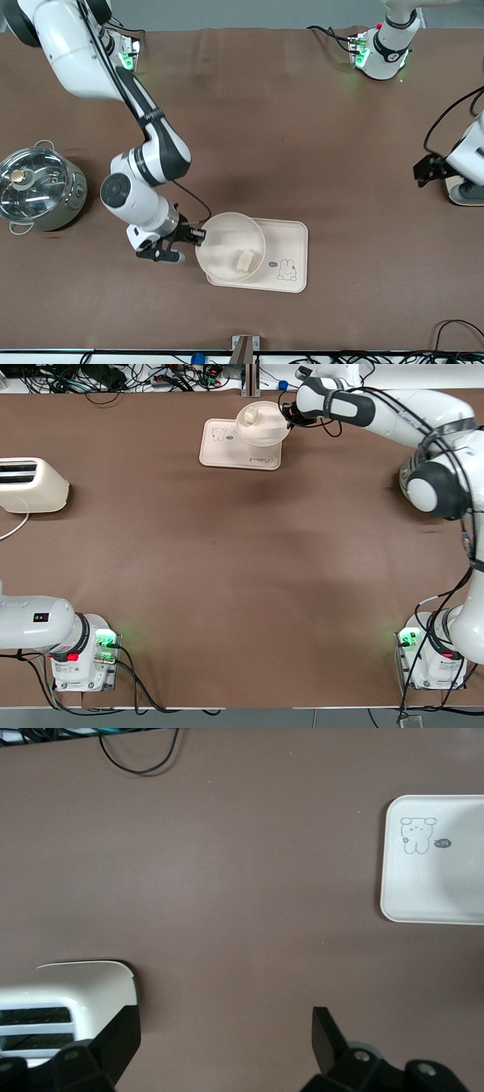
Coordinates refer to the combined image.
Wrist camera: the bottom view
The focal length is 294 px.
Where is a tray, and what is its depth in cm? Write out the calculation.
Location: (430, 880)
Endpoints: (431, 795), (431, 923)
Size in pixels = 923 - 795 = 128 px
Real size ≈ 22.5 cm
Depth = focal length * real size / size in pixels = 294 * 22.5 / 128 = 51.7 cm
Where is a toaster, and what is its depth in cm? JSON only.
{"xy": [68, 993], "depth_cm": 43.3}
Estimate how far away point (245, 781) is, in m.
0.534
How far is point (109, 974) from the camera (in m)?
0.525
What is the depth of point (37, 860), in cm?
58.2
